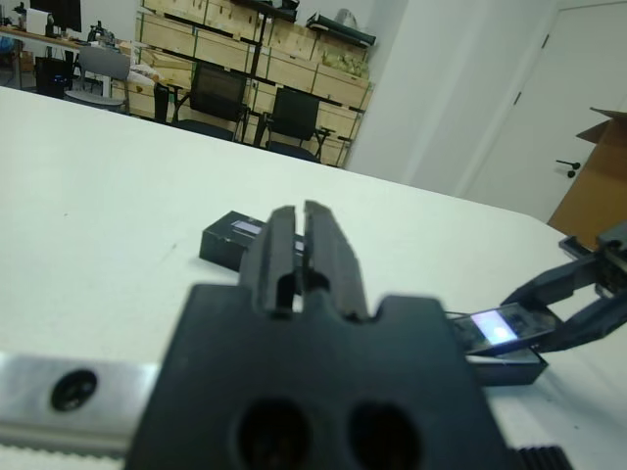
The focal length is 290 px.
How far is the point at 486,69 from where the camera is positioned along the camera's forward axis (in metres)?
2.37

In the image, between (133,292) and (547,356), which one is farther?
(547,356)

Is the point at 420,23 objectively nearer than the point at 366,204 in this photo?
No

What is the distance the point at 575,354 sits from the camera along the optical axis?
26.2 cm

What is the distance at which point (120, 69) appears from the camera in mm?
2014

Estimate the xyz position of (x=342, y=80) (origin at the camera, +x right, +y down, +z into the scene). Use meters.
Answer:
(0.378, -1.364, 2.517)

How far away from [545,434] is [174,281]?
262mm

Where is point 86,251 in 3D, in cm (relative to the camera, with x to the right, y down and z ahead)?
(-15.4, 1.0, 20.8)

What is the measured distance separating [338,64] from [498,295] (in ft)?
8.90

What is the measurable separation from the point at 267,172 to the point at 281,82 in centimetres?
230.9

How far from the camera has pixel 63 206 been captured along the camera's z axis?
0.813 ft

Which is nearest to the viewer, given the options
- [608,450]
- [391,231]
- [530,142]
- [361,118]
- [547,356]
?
[608,450]

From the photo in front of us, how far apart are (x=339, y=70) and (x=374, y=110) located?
0.47 m

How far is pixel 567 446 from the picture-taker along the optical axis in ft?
0.56

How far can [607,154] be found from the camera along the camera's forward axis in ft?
3.33

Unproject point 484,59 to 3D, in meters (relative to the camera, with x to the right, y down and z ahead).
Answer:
(1.516, -1.455, 2.332)

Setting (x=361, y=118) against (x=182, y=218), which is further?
(x=361, y=118)

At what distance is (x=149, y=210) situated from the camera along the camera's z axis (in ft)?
0.93

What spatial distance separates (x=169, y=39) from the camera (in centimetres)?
224.4

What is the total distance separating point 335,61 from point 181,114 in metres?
1.39

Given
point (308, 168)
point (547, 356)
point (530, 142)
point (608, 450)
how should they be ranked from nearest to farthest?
point (608, 450) → point (547, 356) → point (308, 168) → point (530, 142)

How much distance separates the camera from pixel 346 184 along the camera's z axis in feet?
1.87

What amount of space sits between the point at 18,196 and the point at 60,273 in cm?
12.0
